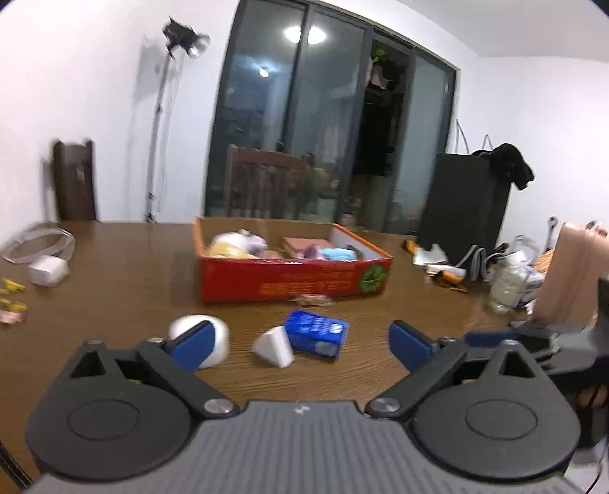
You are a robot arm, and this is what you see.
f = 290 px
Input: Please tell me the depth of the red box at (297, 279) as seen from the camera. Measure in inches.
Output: 16.9
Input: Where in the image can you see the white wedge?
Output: (274, 346)
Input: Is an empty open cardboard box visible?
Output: no
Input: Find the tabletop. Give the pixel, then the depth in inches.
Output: (133, 265), 17.9 inches
